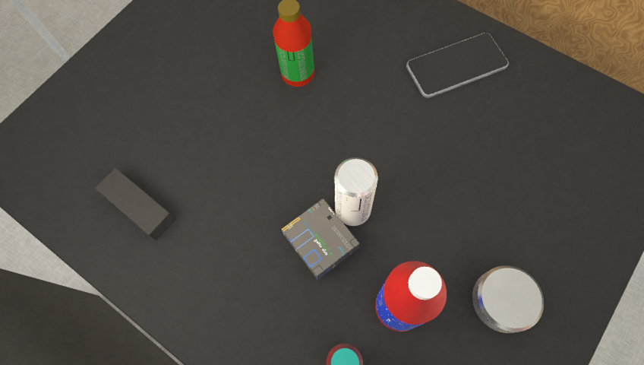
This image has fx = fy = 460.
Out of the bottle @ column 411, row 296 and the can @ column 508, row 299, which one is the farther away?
can
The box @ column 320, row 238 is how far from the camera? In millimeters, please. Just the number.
639
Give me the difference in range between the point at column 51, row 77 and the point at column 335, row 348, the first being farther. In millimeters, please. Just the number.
267
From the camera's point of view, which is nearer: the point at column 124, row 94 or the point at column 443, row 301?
point at column 443, row 301
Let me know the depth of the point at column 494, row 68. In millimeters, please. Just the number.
756
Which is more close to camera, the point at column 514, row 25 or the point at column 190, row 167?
point at column 190, row 167
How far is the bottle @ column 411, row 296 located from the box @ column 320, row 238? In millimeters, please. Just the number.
204
